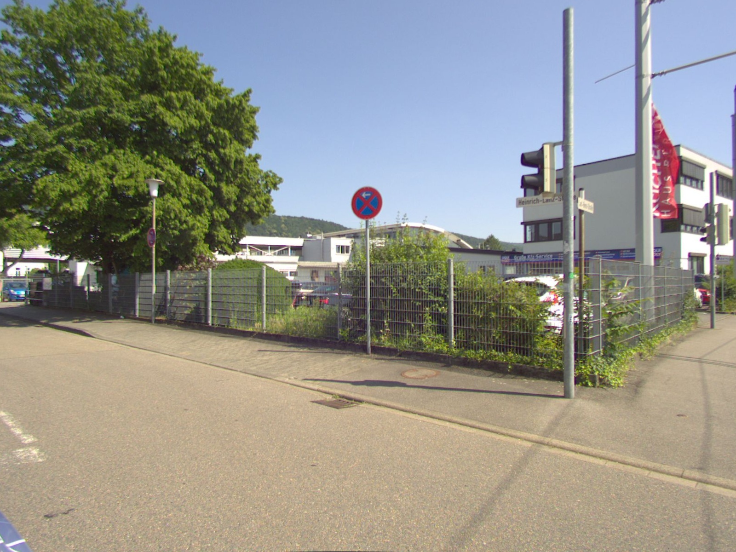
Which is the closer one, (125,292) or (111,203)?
(111,203)

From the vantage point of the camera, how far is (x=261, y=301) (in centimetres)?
1238

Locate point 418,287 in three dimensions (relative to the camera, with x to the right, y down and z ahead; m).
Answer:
(0.89, 0.21, 8.27)

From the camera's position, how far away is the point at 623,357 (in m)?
6.80

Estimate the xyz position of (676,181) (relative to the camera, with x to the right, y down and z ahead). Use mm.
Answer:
(9202, -2762, 14265)

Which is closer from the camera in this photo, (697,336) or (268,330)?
(268,330)

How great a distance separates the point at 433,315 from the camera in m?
8.34

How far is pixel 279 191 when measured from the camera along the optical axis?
20.5 meters

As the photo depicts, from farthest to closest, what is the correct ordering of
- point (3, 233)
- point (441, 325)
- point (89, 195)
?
point (3, 233)
point (89, 195)
point (441, 325)

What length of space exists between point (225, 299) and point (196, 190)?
5.53m

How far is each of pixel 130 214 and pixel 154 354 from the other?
8.08 meters

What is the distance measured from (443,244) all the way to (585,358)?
3178mm

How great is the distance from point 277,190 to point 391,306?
43.3 ft

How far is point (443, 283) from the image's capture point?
8.18m

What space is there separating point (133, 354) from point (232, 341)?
6.96 ft

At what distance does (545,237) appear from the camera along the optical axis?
46.7 meters

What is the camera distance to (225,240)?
61.7 ft

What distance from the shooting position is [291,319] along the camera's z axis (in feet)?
33.4

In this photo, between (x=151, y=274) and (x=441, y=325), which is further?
(x=151, y=274)

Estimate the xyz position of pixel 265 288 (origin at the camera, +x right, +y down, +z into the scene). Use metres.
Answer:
(-2.84, 0.32, 12.52)

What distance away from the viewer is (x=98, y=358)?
877cm

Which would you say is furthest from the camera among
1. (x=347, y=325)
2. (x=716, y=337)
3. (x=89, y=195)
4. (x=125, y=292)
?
(x=125, y=292)

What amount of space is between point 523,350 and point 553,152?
3.25 metres
